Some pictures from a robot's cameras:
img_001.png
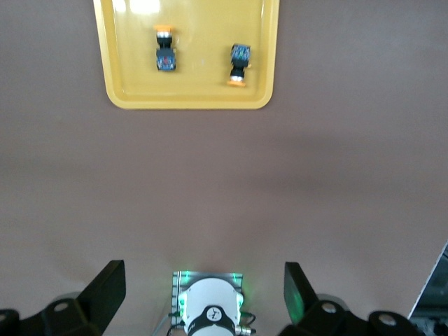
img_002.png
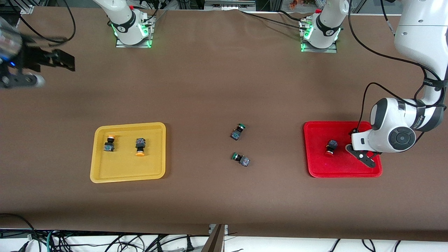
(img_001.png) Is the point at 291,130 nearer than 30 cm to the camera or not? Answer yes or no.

no

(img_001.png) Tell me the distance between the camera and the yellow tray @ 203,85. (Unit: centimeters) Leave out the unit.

57.1

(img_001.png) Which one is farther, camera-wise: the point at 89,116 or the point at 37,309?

point at 37,309

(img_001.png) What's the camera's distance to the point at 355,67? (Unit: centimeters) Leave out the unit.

57.8

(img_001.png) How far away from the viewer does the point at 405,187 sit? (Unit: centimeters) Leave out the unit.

70.1

